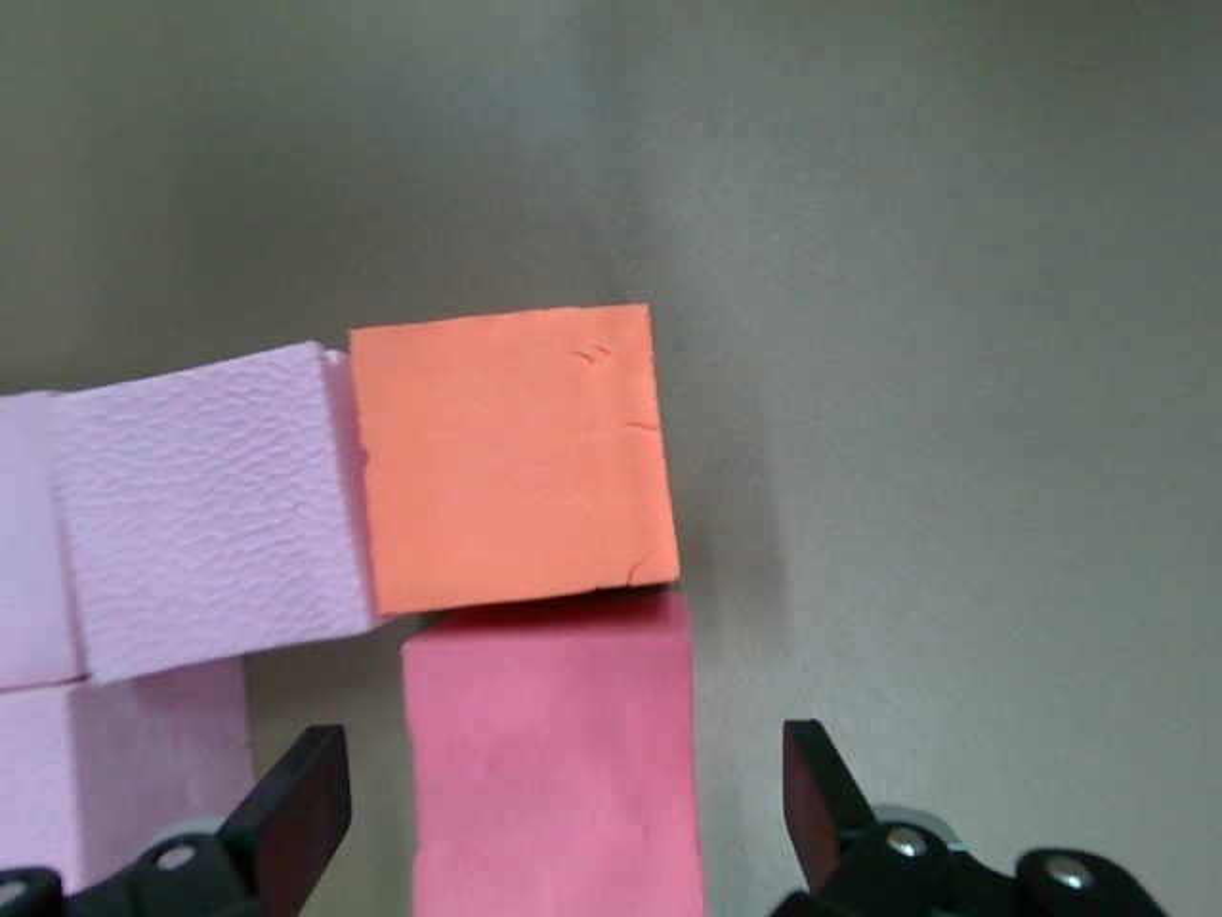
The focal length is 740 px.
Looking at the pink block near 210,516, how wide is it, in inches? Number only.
2.4
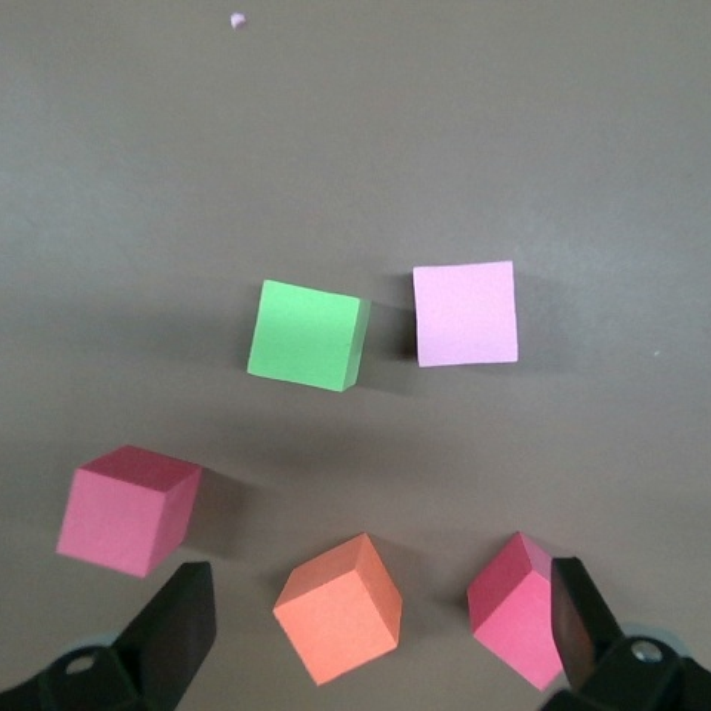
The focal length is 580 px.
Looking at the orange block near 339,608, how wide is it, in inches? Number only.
3.2
